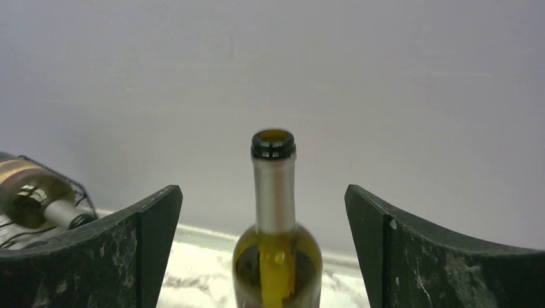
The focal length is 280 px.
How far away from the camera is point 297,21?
0.312 metres

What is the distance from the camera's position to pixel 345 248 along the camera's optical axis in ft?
1.470

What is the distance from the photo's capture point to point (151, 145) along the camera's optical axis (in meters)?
0.458

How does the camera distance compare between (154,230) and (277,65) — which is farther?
(277,65)

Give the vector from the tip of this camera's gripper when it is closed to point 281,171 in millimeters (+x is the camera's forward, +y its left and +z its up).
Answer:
(27, -10, 9)

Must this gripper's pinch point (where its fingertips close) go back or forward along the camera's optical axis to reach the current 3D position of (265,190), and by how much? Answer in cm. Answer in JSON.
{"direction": "forward", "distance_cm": 3.3}

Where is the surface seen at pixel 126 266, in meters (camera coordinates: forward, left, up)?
(0.094, 0.050, -0.038)

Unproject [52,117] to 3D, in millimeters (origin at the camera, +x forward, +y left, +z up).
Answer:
(492, 395, 69)

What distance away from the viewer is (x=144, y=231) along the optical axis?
107mm

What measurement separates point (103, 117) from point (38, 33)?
14.5cm

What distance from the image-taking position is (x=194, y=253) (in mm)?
473

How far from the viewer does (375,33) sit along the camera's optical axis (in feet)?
0.979

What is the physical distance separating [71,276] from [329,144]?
1.089 feet

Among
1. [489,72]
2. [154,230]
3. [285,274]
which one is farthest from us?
[489,72]

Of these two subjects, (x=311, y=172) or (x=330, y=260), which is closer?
(x=311, y=172)

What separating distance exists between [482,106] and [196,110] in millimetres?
355

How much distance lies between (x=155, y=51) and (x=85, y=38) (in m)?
0.114

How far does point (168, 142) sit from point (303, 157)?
8.59 inches

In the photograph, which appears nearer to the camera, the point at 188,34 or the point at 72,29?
the point at 188,34

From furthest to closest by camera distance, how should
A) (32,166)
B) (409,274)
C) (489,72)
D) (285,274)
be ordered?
(32,166) > (489,72) > (285,274) > (409,274)

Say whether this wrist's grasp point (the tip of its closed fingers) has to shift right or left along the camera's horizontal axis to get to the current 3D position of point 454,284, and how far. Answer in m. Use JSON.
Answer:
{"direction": "right", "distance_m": 0.045}

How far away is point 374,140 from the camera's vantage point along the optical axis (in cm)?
35.4

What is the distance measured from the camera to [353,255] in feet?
1.472

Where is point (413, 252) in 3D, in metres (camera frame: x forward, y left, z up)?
(0.079, -0.040, -0.028)

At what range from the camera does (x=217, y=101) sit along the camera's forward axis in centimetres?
38.6

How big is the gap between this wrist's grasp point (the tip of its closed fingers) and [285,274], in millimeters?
83

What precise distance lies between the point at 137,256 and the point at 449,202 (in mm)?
388
